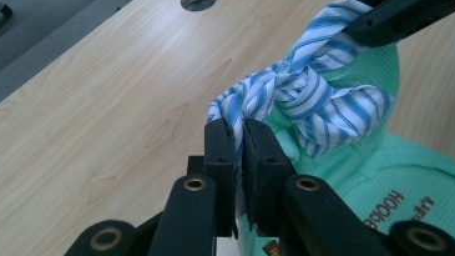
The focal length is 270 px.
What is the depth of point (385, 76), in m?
0.136
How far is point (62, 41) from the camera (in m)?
1.173
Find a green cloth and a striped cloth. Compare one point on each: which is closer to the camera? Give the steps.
Green cloth: at (398, 182), depth ≈ 19.7 cm
Striped cloth: at (335, 115), depth ≈ 11.7 cm
Comparison: 11.7 < 19.7
Answer: striped cloth
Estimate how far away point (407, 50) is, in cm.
27.0
